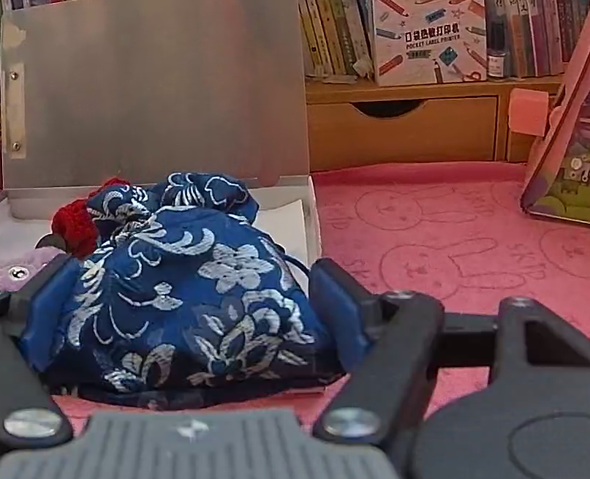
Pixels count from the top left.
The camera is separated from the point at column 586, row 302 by 347 mm.
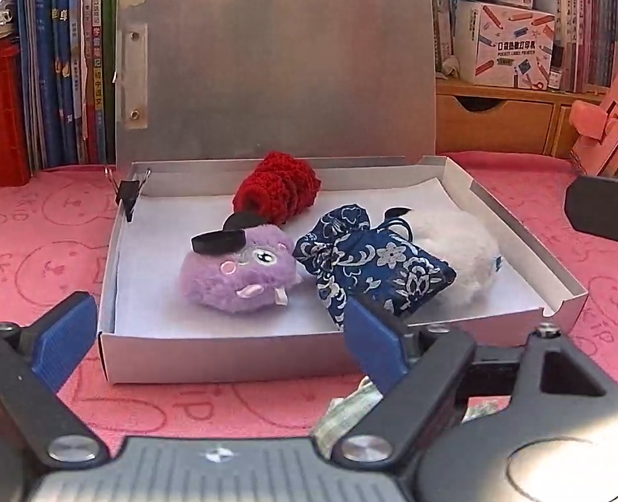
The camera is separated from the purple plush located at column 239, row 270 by 282 mm.
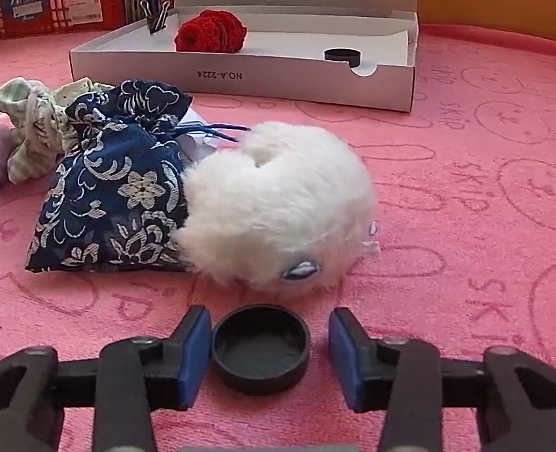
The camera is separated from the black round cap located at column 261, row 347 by 152 mm.
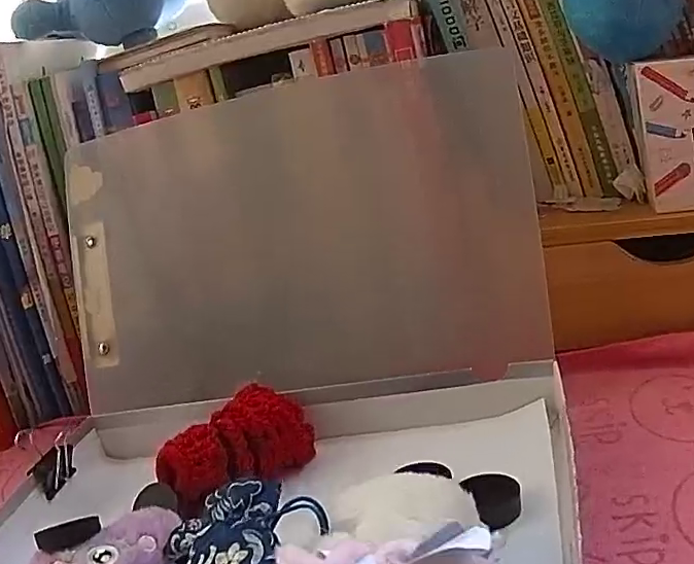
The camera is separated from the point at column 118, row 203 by 513 mm.
